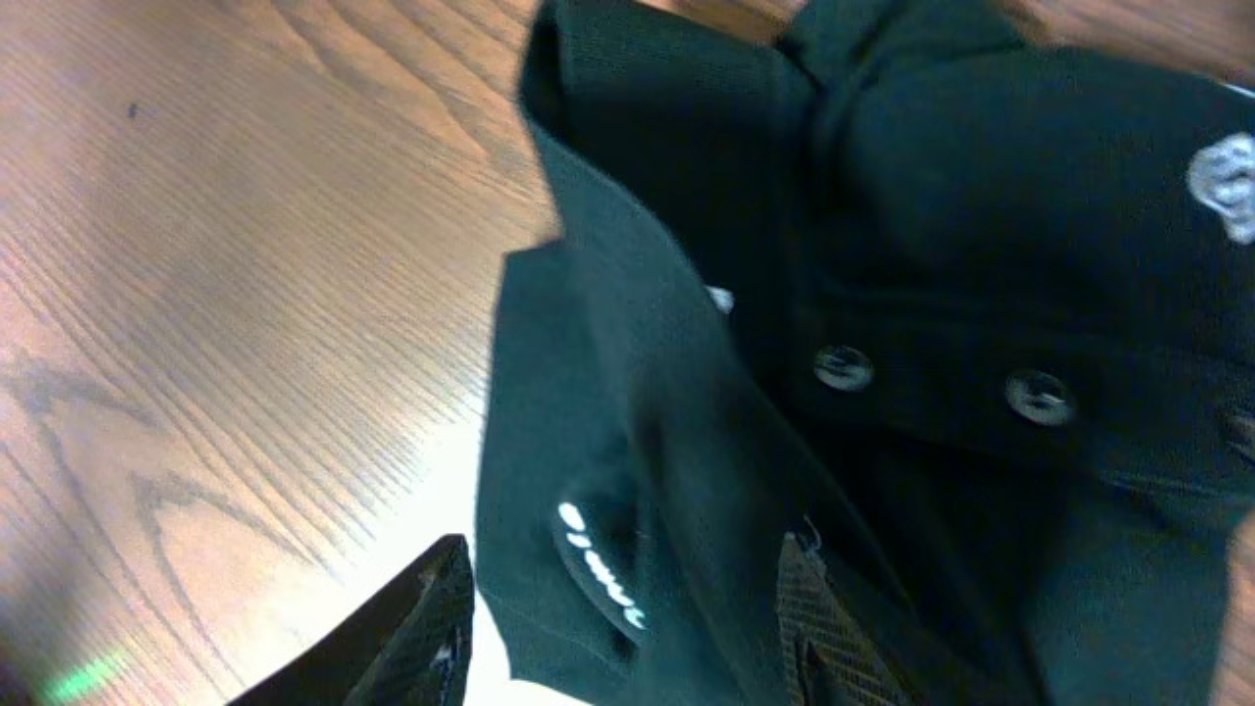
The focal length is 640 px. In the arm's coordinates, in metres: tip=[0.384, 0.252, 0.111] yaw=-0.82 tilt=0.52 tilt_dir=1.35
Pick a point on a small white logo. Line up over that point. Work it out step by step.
Small white logo: pixel (602, 577)
Going straight down, the gripper lands at: (736, 455)
Error right in the image: about -0.036 m
Error up in the image: about -0.034 m
Image right, in the arm's axes = (cos(yaw), sin(yaw)) = (cos(-0.82), sin(-0.82)) = (0.682, -0.731)
Image up, in the arm's axes = (-sin(yaw), cos(yaw)) = (0.731, 0.682)
Move = error right * image right + error up * image up = -0.036 * (0.682, -0.731) + (-0.034) * (0.731, 0.682) = (-0.049, 0.003) m
Target = tip + move = (0.384, 0.252) + (-0.049, 0.003) = (0.335, 0.255) m
Length of the move = sqrt((-0.049)^2 + 0.003^2) = 0.049 m
Lined up to begin with (within 0.02 m)? 0.049 >= 0.02, so no
